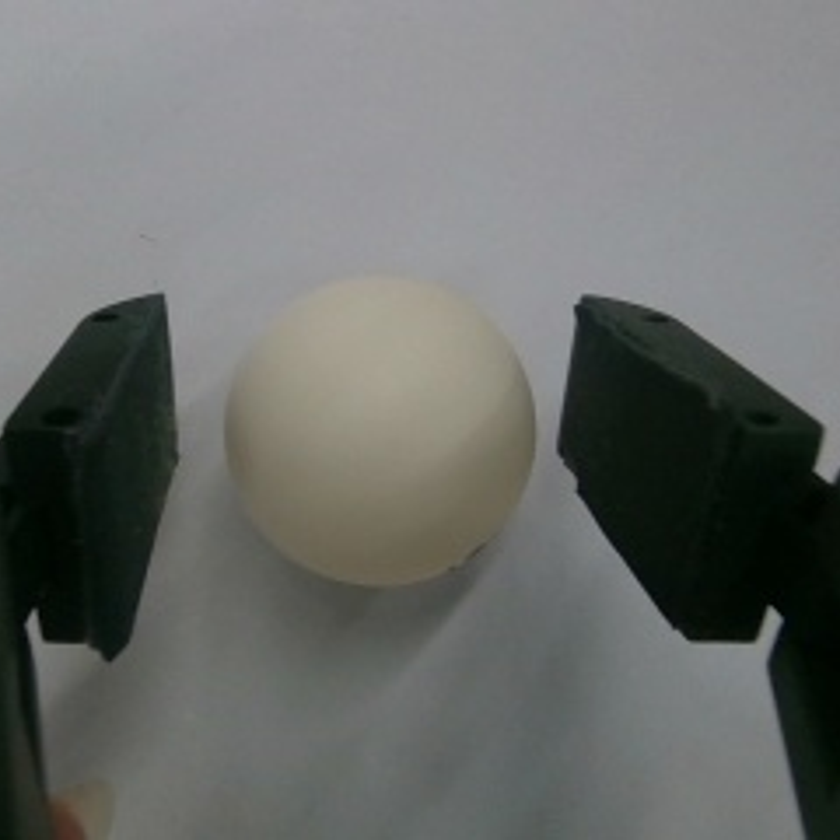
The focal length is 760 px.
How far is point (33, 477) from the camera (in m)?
0.069
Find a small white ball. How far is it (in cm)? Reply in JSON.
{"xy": [379, 397], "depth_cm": 8.4}
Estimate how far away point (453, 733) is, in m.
0.104
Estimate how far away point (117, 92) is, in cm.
14.0
